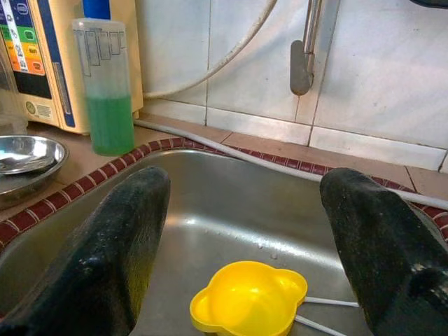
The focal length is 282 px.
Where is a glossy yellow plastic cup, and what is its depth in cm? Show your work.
Location: (249, 297)
Edge pixels: (193, 298), (304, 298)
Apparent span = 304 - 193 = 111 px
Actual span ~ 13.2 cm
Depth = focal length * actual span / apparent span = 282 * 13.2 / 111 = 33.5 cm
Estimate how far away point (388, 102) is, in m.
0.405
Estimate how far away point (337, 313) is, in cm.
36.2
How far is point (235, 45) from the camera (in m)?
0.451
